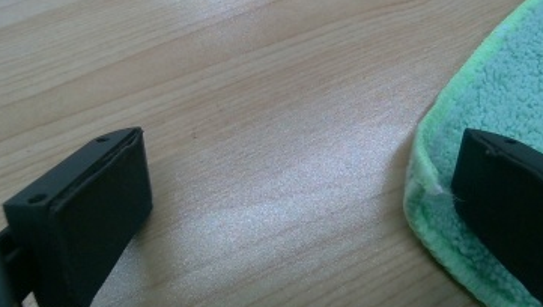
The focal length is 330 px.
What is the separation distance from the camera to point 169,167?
101 mm

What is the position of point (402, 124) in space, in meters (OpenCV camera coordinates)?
(0.043, -0.010, 0.107)

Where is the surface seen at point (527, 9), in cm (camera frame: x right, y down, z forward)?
(10.1, -5.7, 12.5)

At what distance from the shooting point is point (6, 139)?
0.104m

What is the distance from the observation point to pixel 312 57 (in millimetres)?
117

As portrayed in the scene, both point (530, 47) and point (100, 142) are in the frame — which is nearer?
point (100, 142)

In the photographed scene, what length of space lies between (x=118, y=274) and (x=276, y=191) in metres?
0.049

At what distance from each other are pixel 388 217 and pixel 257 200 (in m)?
0.039

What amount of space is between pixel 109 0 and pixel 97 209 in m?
0.098

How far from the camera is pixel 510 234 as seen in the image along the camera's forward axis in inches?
2.71

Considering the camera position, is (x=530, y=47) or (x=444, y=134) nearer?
(x=444, y=134)

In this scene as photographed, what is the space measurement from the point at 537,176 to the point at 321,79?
69 mm

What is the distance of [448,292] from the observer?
0.087m

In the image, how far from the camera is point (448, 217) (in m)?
0.084

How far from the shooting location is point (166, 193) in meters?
0.098

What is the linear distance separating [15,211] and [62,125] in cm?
5.9

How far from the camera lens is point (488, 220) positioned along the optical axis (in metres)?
0.074

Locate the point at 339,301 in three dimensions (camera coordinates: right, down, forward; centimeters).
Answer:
(1.8, 3.9, 8.6)

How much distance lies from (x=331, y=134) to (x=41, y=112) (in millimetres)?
96

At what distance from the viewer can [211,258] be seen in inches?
3.57

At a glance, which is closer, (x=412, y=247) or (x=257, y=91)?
(x=412, y=247)
